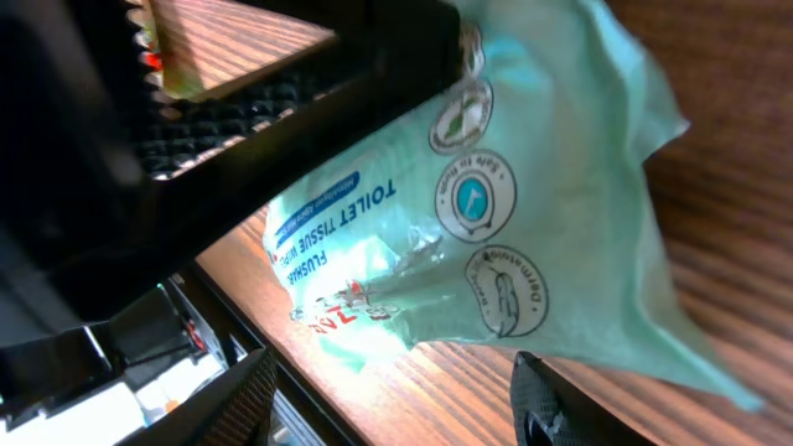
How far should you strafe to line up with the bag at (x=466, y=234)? 0.5 inches to the right, roughly.
